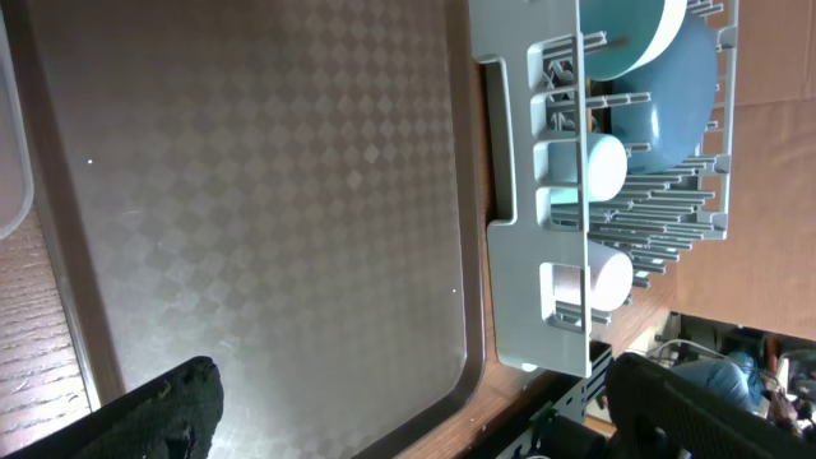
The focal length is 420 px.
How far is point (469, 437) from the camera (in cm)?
43.6
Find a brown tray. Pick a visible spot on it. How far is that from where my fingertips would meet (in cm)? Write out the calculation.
Where the fingertips would meet: at (406, 376), depth ≈ 9.5 cm
Brown tray: at (256, 171), depth ≈ 25.6 cm
Forward = object depth − fingertip depth = 25.6 − 9.5 = 16.1 cm
Right of the fingertips ≈ -9.4 cm
Down from the fingertips ≈ -7.0 cm
Distance = √(forward² + right² + down²) = √(16.1² + (-9.4)² + (-7.0)²) = 19.9 cm
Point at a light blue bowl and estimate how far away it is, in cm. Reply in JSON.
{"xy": [664, 121], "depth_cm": 45.4}
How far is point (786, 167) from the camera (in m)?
0.683
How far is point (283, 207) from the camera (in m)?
0.270
